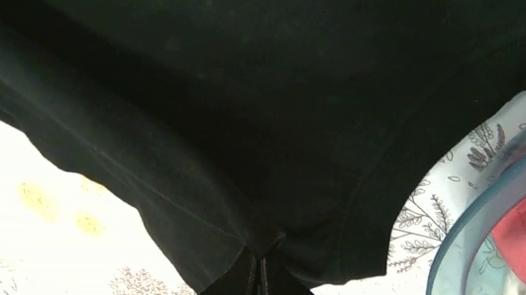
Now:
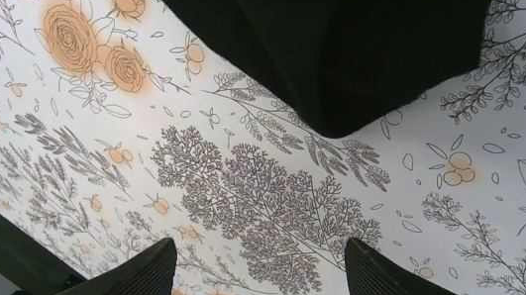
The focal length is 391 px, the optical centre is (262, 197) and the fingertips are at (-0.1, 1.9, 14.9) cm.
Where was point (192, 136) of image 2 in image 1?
[144, 273]
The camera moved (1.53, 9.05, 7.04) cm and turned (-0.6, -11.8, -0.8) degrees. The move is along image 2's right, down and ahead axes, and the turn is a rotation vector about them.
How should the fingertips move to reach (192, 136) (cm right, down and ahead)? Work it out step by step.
Same point in image 1: (144, 273)
Lens distortion: small
Without the rotation = (144, 273) rotated by (0.6, 11.8, 0.8) degrees = (227, 265)
Shift in y = 265 − 136 = 129 px
Pixels from centre = 265 − 197 = 68 px
Depth = (focal length × move down − pixels from centre × move ahead) ÷ shift = (391 × 9.05 − 68 × 7.04) ÷ 129 = (3538.55 − 478.72) ÷ 129 = 3059.83 ÷ 129 = 23.7 cm
Right of the camera = (x − centre x) × depth ÷ focal length = (192 − 262) × 23.7 ÷ 391 = -4.2 cm
Down from the camera = (y − centre y) × depth ÷ focal length = (136 − 197) × 23.7 ÷ 391 = -3.7 cm
From the fingertips = (right, down, depth) − fingertips = (-4.2, -3.7, 23.7) − (-0.1, 1.9, 14.9) = (-4.1, -5.6, 8.8) cm
Would the fingertips close on that exact spot? no
